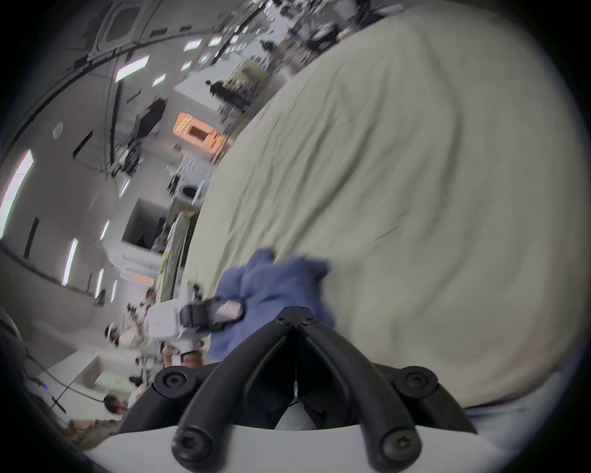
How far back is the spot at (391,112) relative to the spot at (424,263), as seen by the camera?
roughly 0.063 m
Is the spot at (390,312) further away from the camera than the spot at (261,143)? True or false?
false
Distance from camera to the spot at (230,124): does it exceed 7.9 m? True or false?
false
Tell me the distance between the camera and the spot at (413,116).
roughly 0.155 m
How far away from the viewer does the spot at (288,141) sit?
roughly 0.382 m
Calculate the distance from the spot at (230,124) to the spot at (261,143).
roughly 6.652 m
